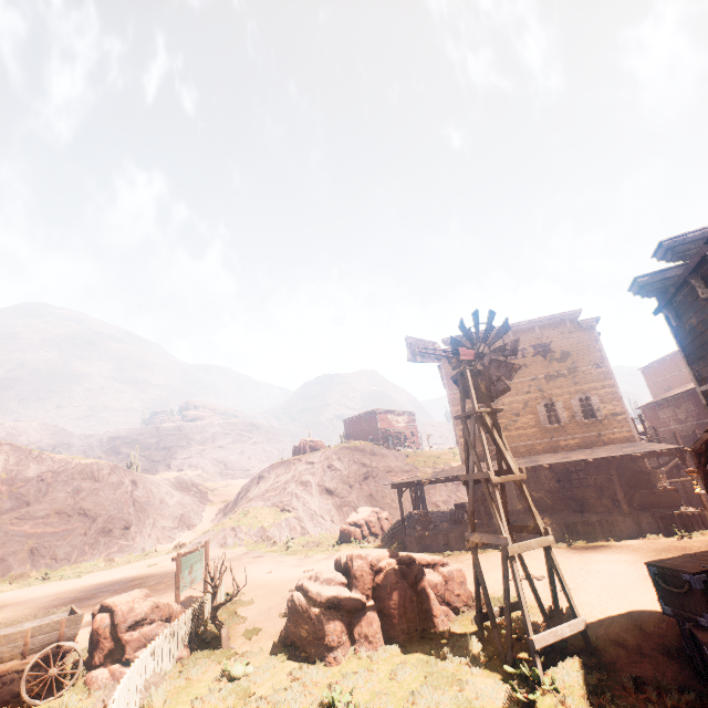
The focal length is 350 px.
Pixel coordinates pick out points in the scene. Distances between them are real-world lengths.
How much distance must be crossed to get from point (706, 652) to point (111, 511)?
4275 centimetres

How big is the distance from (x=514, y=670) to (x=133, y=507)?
4092cm

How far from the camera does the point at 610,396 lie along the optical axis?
21.6 metres

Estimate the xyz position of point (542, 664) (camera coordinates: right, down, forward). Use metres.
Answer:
(3.93, 6.46, 7.38)

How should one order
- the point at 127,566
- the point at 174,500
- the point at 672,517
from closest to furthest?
the point at 672,517 < the point at 127,566 < the point at 174,500

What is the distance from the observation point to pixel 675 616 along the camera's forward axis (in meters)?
6.66

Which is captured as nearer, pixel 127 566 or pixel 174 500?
pixel 127 566

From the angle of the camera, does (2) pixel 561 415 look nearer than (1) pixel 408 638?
No

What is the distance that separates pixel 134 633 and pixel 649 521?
20.7 metres

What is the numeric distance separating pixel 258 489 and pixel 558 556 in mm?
31990

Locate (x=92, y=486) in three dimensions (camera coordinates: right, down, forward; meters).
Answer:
(-26.44, 13.36, 35.78)

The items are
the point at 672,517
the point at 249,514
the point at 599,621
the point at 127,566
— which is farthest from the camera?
the point at 249,514

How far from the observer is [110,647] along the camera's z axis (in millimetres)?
9102

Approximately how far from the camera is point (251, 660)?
29.9ft

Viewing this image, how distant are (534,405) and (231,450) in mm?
61047

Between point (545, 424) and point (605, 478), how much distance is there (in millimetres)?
4148

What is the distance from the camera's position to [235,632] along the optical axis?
1123 centimetres

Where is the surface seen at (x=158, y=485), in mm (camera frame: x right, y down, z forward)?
(-25200, 16919, 45688)

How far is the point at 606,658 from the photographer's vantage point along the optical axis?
7.27 m

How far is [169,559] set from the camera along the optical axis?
1110 inches

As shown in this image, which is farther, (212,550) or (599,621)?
(212,550)

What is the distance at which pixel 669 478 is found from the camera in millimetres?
21312

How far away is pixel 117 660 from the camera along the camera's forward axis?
913cm
